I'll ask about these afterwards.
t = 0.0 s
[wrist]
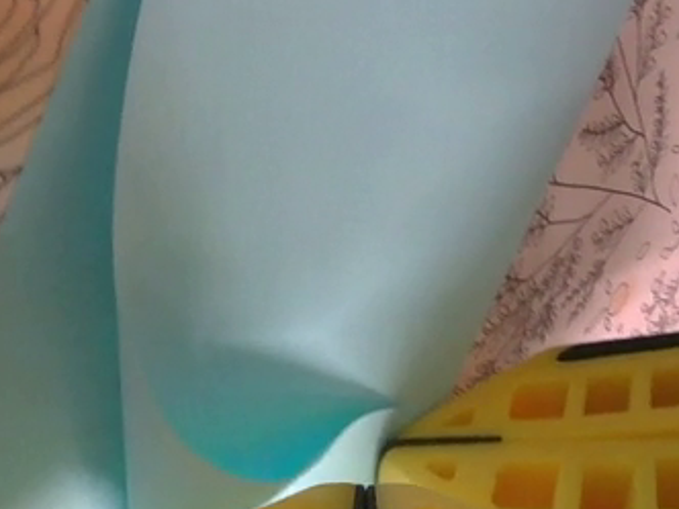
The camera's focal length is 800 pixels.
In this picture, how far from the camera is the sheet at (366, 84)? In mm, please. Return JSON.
{"answer_mm": 106}
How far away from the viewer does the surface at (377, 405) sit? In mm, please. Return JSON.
{"answer_mm": 136}
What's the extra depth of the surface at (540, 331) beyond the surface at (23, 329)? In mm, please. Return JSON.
{"answer_mm": 90}
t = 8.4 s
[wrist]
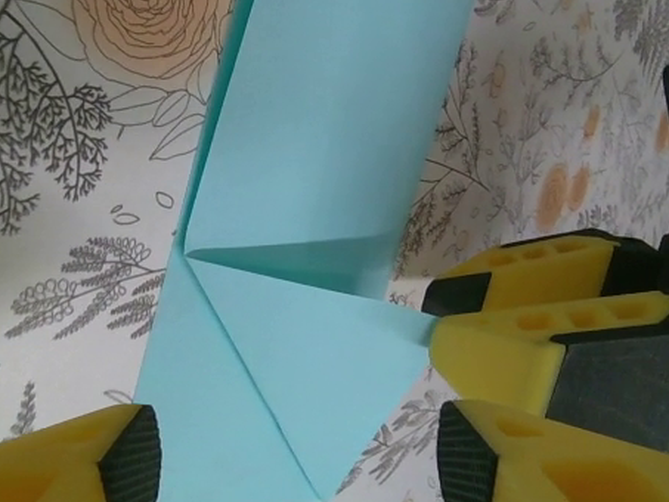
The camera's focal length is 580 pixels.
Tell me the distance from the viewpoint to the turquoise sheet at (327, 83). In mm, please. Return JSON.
{"answer_mm": 160}
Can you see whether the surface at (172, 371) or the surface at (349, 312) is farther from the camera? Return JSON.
{"answer": "surface at (349, 312)"}
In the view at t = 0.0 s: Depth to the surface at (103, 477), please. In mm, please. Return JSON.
{"answer_mm": 98}
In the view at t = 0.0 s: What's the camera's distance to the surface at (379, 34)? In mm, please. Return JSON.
{"answer_mm": 103}
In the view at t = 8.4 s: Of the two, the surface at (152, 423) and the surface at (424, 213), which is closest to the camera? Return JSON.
{"answer": "surface at (152, 423)"}
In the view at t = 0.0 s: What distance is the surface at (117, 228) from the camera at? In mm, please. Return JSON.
{"answer_mm": 86}
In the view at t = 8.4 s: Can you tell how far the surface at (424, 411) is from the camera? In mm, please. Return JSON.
{"answer_mm": 269}
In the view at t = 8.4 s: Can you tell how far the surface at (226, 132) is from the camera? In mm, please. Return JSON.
{"answer_mm": 137}
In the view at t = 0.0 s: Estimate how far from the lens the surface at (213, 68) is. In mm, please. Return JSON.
{"answer_mm": 87}
